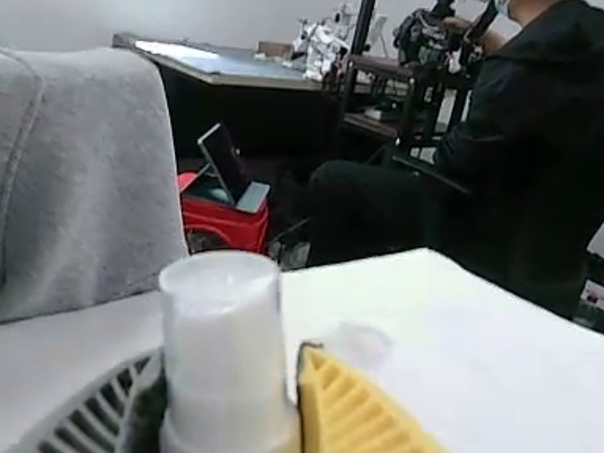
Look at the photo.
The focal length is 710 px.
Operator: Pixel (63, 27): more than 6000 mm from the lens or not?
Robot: No.
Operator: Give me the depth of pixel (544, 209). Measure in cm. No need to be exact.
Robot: Depth: 140 cm.
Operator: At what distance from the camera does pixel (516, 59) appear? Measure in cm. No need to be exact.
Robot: That's 139 cm.
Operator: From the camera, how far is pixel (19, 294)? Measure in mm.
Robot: 526 mm.
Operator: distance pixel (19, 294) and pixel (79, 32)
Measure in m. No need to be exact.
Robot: 2.47 m
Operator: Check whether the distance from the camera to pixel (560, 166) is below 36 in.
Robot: No.
